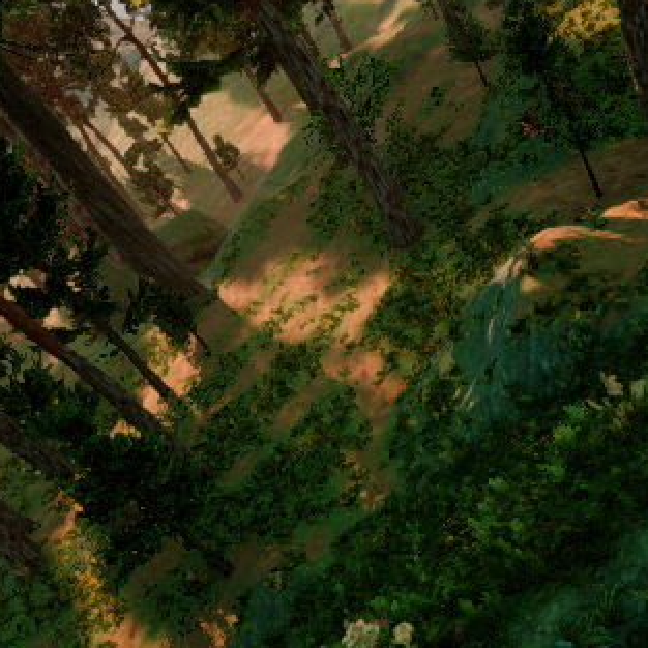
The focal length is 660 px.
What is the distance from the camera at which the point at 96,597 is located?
19166 mm

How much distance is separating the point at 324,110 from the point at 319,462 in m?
12.3

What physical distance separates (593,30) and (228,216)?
30389mm

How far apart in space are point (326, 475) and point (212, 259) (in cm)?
2925

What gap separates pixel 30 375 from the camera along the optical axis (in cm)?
2175

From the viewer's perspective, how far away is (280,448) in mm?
20137

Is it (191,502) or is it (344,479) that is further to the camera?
(344,479)

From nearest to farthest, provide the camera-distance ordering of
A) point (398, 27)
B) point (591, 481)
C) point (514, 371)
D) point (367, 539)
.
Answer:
point (591, 481) → point (514, 371) → point (367, 539) → point (398, 27)

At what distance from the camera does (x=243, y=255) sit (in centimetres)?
3433

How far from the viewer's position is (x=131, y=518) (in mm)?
20342

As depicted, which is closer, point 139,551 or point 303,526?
point 139,551

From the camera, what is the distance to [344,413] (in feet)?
64.3

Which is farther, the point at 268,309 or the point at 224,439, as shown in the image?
the point at 268,309

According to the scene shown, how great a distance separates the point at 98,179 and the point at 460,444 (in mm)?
22298

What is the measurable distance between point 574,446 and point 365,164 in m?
19.2

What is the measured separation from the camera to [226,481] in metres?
20.5

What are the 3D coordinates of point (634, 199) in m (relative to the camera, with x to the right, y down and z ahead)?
(7.35, -2.81, 15.77)

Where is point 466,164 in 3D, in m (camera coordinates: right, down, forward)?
(5.68, -5.92, 26.98)

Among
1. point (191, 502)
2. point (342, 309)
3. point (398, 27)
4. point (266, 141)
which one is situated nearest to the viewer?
point (191, 502)

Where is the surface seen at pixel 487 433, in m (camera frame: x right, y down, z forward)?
(3.37, 2.28, 13.12)

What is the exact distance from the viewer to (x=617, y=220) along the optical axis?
49.7ft

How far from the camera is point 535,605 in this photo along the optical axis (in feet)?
13.1

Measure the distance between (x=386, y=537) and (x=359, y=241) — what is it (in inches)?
650
